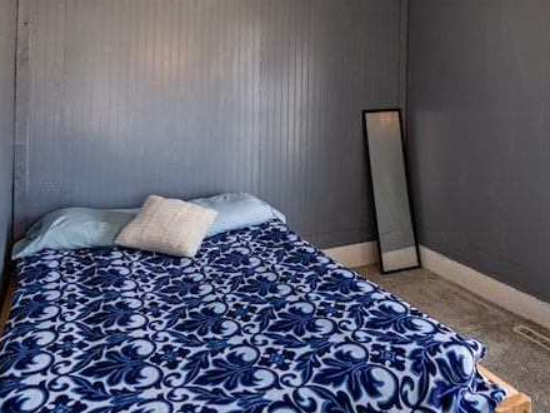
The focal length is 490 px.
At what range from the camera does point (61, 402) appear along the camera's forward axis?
1.30m

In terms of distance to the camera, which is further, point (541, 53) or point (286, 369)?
point (541, 53)

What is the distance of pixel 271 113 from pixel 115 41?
43.5 inches

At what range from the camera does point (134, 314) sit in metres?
1.80

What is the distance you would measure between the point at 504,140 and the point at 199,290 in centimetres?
212

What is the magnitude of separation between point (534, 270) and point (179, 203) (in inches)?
82.6

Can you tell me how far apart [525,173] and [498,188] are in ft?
0.76

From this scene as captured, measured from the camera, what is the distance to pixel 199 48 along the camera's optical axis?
10.5ft

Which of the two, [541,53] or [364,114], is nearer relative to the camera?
[541,53]

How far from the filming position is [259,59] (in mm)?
3359

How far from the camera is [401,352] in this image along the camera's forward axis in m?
1.48

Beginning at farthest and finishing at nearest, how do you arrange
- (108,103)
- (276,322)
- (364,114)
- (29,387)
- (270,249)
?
1. (364,114)
2. (108,103)
3. (270,249)
4. (276,322)
5. (29,387)

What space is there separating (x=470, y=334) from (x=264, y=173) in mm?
1688

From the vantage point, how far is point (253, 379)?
138cm

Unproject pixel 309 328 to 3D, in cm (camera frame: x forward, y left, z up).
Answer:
(167, -12, -42)

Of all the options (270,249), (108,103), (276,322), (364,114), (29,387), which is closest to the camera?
(29,387)

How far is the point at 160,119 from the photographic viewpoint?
3.14 metres

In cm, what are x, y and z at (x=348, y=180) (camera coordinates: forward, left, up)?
(373, -56, 20)

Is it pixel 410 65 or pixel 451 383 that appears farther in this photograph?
pixel 410 65

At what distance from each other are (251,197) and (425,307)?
51.4 inches

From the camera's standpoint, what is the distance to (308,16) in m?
3.46

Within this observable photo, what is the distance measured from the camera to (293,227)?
142 inches

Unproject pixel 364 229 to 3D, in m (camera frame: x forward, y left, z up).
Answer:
(3.81, -0.70, -0.18)
